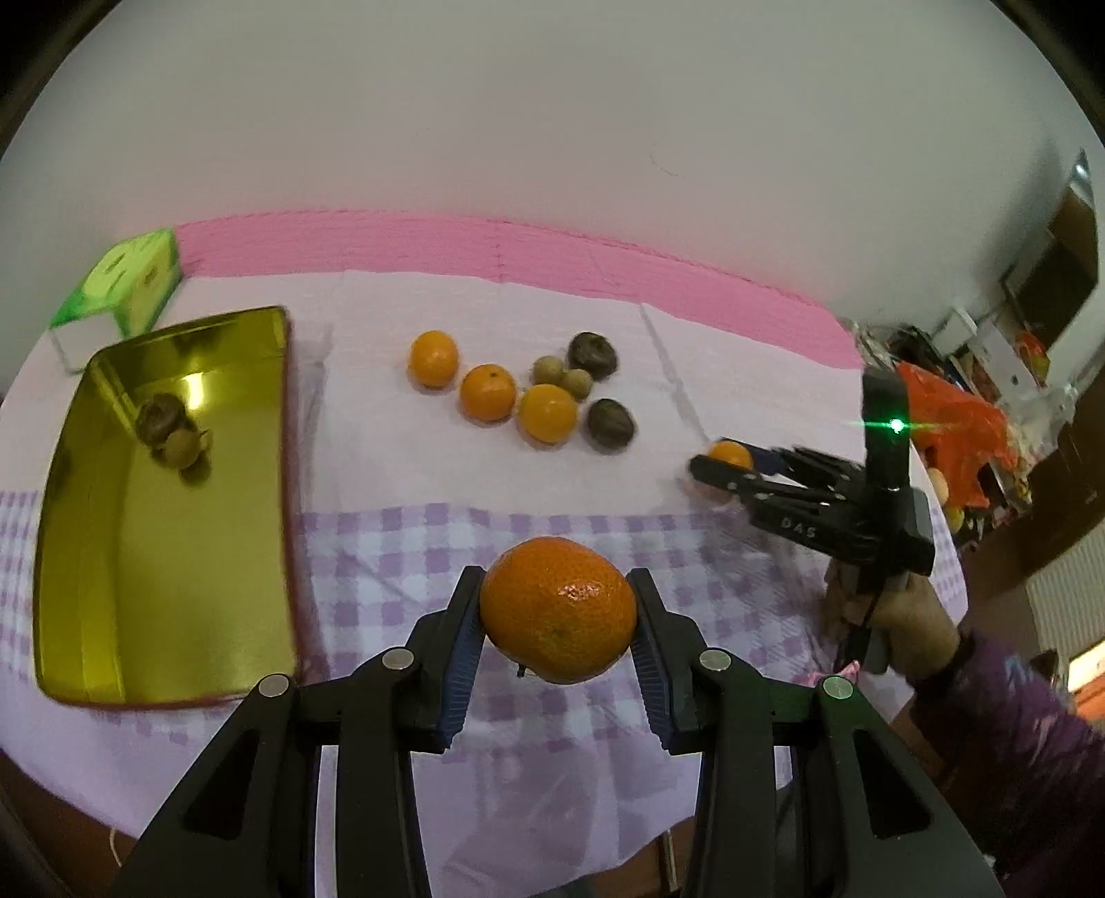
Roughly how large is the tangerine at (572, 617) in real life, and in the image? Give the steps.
Physical size ~ 3.9 cm
Endpoints: (490, 568), (625, 649)
Size in pixels = sqrt((625 - 490)**2 + (649 - 568)**2) = 157 px
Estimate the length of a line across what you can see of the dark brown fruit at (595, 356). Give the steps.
Physical size ~ 4.1 cm
Endpoints: (570, 344), (617, 367)
Size in pixels = sqrt((617 - 570)**2 + (367 - 344)**2) = 52 px
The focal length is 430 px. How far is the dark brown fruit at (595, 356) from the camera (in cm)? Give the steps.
Distance from the camera = focal length * physical size / size in pixels = 430 * 4.1 / 52 = 33.9 cm
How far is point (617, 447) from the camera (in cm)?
29.5
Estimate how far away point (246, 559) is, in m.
0.186
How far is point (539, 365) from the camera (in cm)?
30.8
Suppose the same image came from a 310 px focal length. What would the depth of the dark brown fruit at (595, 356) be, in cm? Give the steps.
Distance from the camera = focal length * physical size / size in pixels = 310 * 4.1 / 52 = 24.4 cm
